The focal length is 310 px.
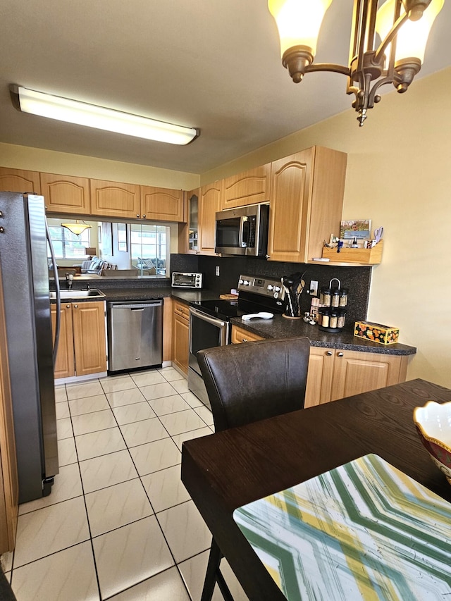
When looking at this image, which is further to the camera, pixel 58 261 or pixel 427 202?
pixel 58 261

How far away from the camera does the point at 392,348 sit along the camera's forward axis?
185 cm

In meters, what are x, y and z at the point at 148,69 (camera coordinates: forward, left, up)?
(1.77, 0.44, 1.32)

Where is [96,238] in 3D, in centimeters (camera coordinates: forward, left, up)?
(393, 163, 79)

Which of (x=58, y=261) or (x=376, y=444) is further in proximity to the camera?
(x=58, y=261)

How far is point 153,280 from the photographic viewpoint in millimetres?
4113

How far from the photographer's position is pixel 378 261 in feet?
6.72

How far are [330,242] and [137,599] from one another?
2.23 meters

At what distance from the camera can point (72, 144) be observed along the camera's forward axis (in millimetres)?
3041

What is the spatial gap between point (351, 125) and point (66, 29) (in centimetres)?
179

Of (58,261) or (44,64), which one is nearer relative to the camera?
(44,64)

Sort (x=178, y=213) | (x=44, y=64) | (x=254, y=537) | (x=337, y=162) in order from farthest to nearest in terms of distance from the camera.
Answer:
(x=178, y=213) > (x=337, y=162) > (x=44, y=64) > (x=254, y=537)

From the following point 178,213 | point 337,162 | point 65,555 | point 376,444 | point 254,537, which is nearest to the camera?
point 254,537

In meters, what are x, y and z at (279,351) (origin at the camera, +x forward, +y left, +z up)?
(1.32, -0.23, -0.22)

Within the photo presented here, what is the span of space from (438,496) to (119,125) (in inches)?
109

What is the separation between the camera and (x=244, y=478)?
2.49 feet

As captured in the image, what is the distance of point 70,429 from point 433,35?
3276mm

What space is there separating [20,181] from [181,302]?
6.40ft

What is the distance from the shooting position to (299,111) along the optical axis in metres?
2.24

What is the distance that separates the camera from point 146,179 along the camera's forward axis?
3.80m

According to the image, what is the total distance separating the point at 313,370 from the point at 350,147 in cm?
159

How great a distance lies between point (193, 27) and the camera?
56.2 inches

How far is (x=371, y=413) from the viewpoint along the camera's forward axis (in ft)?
3.57
